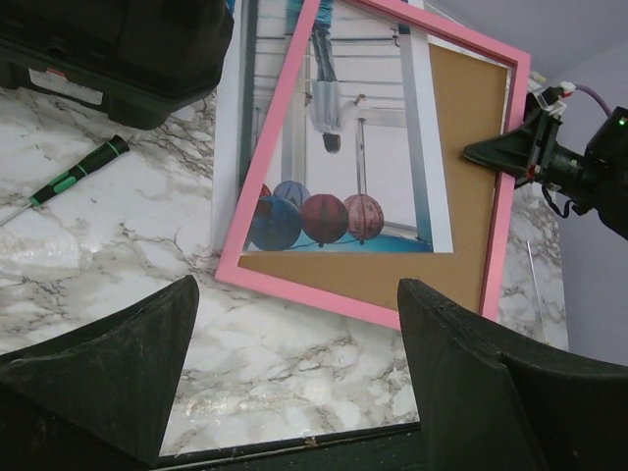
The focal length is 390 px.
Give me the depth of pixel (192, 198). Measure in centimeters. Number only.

42.2

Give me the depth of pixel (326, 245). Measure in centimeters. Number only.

45.5

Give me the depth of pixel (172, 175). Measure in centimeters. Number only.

41.4

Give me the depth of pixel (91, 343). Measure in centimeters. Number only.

8.3

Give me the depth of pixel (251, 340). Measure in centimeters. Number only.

43.3

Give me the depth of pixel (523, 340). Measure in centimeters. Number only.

8.6

